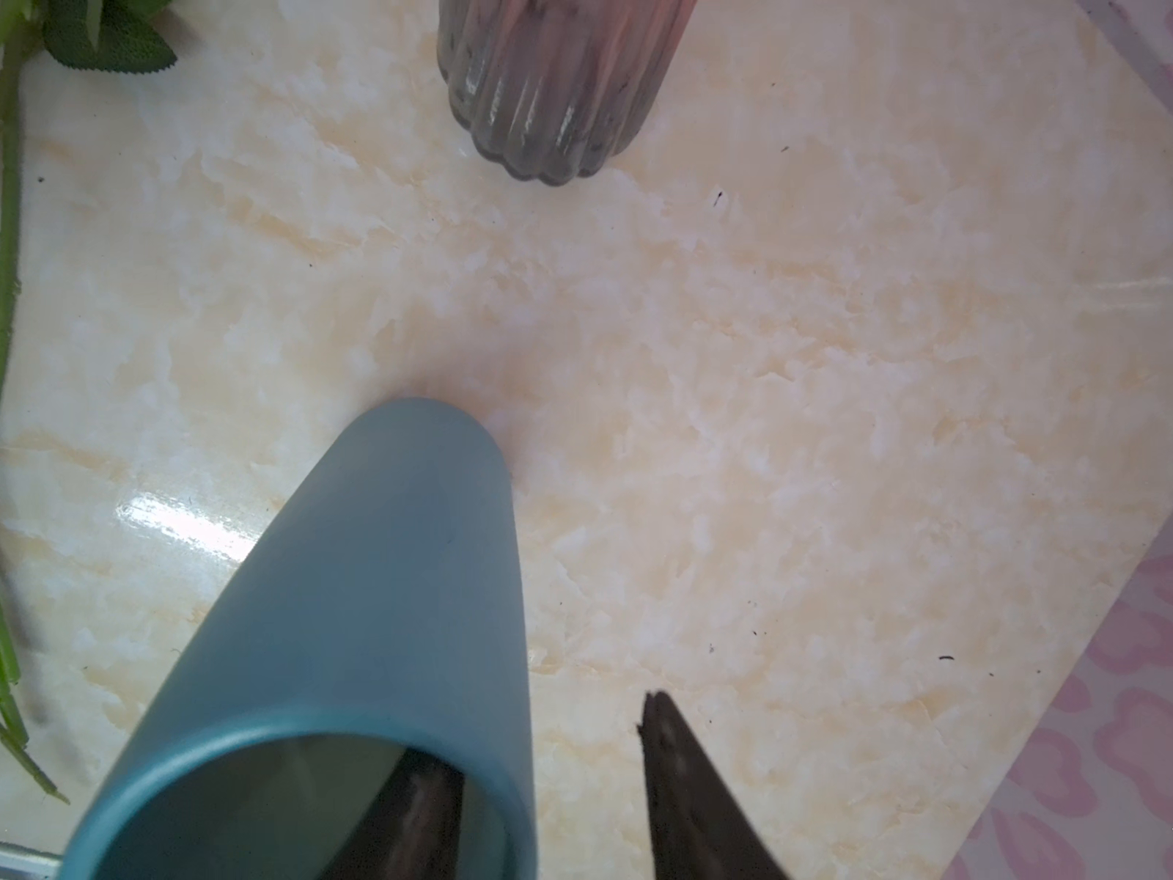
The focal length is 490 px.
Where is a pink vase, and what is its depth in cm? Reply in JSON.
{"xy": [553, 68], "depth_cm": 17.3}
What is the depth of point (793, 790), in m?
0.376
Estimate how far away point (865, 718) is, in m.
0.376
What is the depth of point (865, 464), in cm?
33.5
